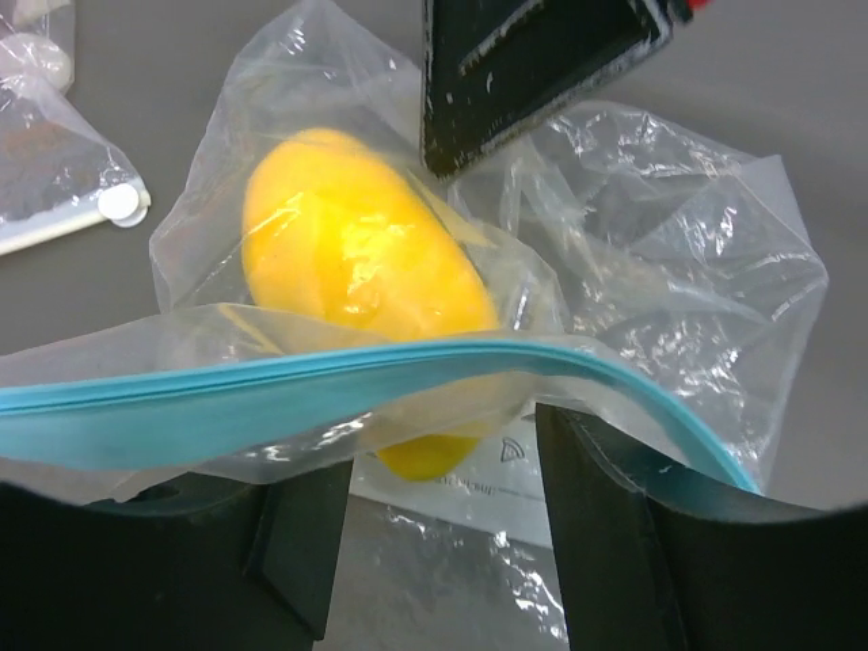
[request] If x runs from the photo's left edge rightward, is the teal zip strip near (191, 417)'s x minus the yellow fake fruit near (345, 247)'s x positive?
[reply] no
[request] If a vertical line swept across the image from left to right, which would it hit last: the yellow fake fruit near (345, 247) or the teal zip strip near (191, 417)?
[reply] the yellow fake fruit
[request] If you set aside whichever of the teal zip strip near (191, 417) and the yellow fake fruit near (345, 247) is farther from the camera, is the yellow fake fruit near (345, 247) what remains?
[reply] no
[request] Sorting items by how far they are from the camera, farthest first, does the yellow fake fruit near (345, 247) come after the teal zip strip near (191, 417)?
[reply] no
